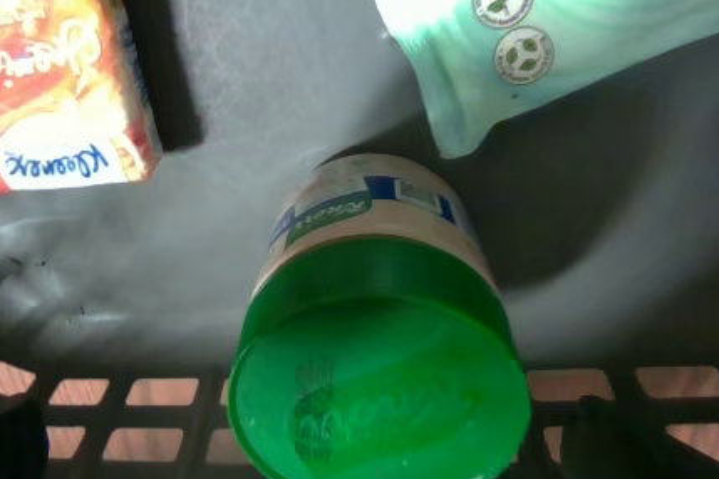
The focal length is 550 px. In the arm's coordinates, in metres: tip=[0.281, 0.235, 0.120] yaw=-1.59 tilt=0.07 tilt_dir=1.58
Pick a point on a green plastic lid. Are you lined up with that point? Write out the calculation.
Green plastic lid: at (379, 399)
Where the gripper would land: (300, 350)
Offset right in the image: about 0.017 m
Offset up in the image: about -0.012 m
Image right, in the arm's axes = (cos(yaw), sin(yaw)) = (cos(-1.59), sin(-1.59)) = (-0.019, -1.000)
Image up, in the arm's axes = (-sin(yaw), cos(yaw)) = (1.000, -0.019)
Move = offset right * image right + offset up * image up = 0.017 * (-0.019, -1.000) + (-0.012) * (1.000, -0.019) = (-0.012, -0.017) m
Goal = tip + move = (0.281, 0.235) + (-0.012, -0.017) = (0.269, 0.218) m
Length of the move = sqrt((-0.012)^2 + (-0.017)^2) = 0.021 m
Lined up (within 0.02 m)? 0.021 >= 0.02, so no
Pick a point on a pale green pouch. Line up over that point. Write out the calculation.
Pale green pouch: at (523, 12)
Where the gripper would land: (300, 350)
Offset right in the image: about 0.051 m
Offset up in the image: about 0.063 m
Image right, in the arm's axes = (cos(yaw), sin(yaw)) = (cos(-1.59), sin(-1.59)) = (-0.019, -1.000)
Image up, in the arm's axes = (-sin(yaw), cos(yaw)) = (1.000, -0.019)
Move = offset right * image right + offset up * image up = 0.051 * (-0.019, -1.000) + 0.063 * (1.000, -0.019) = (0.062, -0.052) m
Goal = tip + move = (0.281, 0.235) + (0.062, -0.052) = (0.343, 0.183) m
Length of the move = sqrt(0.062^2 + (-0.052)^2) = 0.081 m
Lined up already (within 0.02 m)? 0.081 >= 0.02, so no
